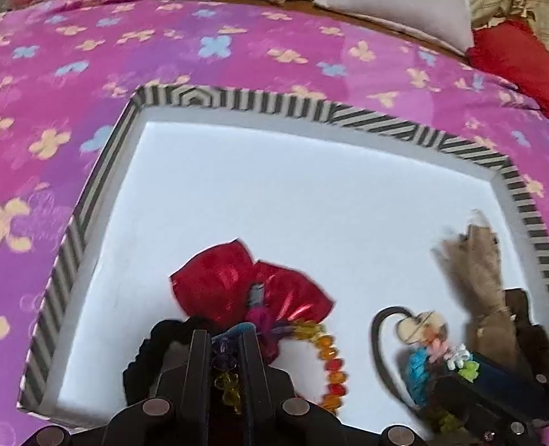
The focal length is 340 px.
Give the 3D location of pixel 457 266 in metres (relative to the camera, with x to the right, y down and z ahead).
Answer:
(0.125, 0.026, 0.208)

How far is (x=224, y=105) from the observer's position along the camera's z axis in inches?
9.70

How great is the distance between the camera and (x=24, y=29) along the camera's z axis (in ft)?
1.183

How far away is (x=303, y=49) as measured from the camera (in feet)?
1.300

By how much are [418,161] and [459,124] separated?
0.450ft

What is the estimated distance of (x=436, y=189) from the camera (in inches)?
10.43

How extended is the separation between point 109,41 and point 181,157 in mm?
271

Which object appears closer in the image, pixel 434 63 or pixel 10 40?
pixel 10 40

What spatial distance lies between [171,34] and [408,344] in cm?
42.8

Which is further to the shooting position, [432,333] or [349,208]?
[349,208]

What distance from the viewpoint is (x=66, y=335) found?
14.0cm

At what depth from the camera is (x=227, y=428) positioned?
11.5cm

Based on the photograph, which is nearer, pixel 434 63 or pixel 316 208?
pixel 316 208

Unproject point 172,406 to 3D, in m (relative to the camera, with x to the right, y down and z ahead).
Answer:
(-0.024, 0.045, 0.073)

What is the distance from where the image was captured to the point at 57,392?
0.414 ft

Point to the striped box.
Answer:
[526, 209]

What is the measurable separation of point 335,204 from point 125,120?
0.503ft

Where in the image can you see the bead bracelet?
(329,370)

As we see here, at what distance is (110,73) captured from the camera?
310 millimetres
